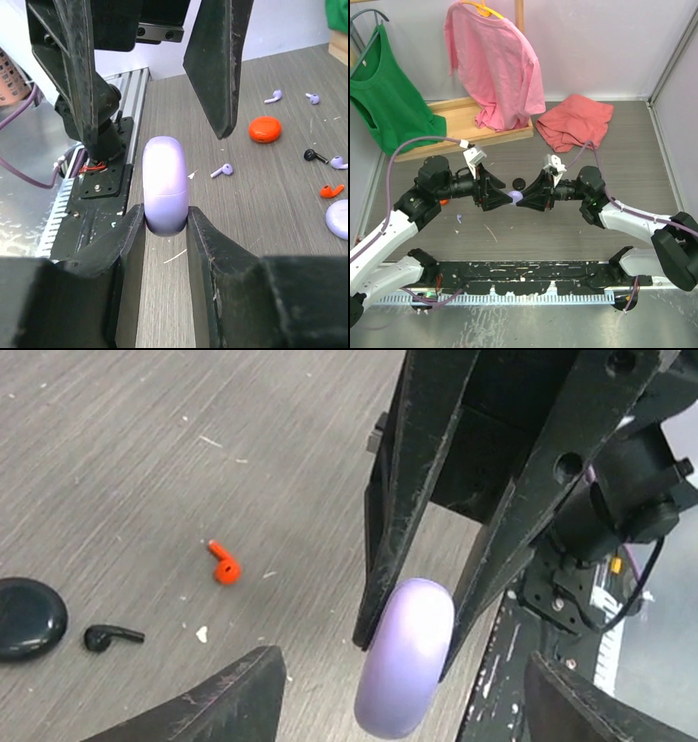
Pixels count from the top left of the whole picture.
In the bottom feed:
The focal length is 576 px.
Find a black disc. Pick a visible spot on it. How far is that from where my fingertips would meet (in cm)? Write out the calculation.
Where the fingertips would meet: at (401, 660), depth ≈ 14.9 cm
Black disc: at (13, 618), depth ≈ 30.3 cm
Forward = object depth - fingertip depth = 30.3 - 14.9 = 15.4 cm
Right of the fingertips ≈ -20.9 cm
Down from the fingertips ≈ -0.4 cm
Distance = √(forward² + right² + down²) = √(15.4² + (-20.9)² + (-0.4)²) = 26.0 cm
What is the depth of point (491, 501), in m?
0.224
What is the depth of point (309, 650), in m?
0.395
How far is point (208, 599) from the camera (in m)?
0.377
